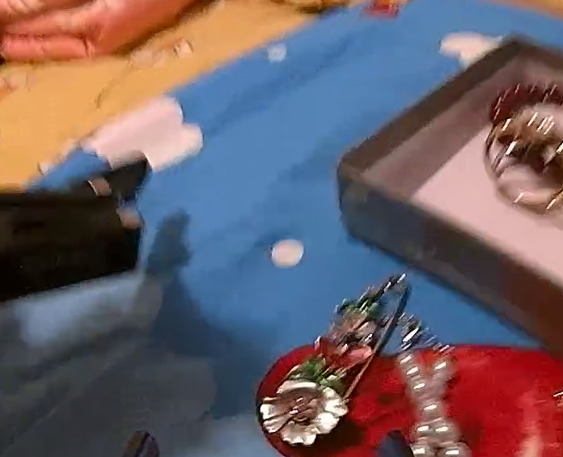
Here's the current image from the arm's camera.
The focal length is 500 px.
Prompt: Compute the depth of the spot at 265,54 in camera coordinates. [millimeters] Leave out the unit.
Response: 327

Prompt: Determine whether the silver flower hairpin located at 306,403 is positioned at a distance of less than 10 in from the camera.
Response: Yes.

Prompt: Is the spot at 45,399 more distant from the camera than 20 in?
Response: No.

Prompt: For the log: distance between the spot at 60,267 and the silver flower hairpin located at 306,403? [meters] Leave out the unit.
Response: 0.084

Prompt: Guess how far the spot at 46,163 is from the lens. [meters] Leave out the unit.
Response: 0.651

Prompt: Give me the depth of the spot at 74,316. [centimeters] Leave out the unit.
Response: 19.2

